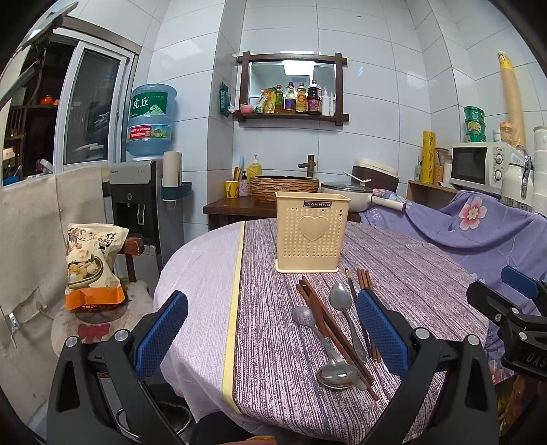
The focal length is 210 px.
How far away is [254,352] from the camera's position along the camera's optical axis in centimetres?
22.2

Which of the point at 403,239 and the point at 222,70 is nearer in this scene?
the point at 403,239

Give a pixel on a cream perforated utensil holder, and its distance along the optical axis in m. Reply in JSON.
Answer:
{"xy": [313, 236], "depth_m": 0.399}

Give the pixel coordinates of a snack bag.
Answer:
(92, 267)

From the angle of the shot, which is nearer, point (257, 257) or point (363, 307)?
point (363, 307)

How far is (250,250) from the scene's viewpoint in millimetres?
523

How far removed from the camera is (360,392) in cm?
15.8

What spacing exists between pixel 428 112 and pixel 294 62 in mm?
1074

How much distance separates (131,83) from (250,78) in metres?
0.842

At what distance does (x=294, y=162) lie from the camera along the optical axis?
1.370 metres

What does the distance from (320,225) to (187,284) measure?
27.3cm

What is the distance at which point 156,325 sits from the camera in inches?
2.89

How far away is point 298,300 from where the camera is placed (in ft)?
1.085

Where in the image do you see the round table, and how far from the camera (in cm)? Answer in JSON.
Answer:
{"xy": [198, 274], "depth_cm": 39.8}

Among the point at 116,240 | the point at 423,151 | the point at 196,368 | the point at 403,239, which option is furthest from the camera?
the point at 423,151

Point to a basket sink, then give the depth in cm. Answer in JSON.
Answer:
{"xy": [284, 185], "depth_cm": 99.8}

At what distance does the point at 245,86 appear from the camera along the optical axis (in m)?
1.228

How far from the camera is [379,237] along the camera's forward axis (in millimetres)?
640

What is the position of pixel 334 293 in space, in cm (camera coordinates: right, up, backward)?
(9.9, -10.2, -32.0)

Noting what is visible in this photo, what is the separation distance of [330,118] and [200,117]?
803mm

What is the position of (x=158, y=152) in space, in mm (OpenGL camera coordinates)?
(-590, 399, -915)

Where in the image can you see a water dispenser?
(147,185)
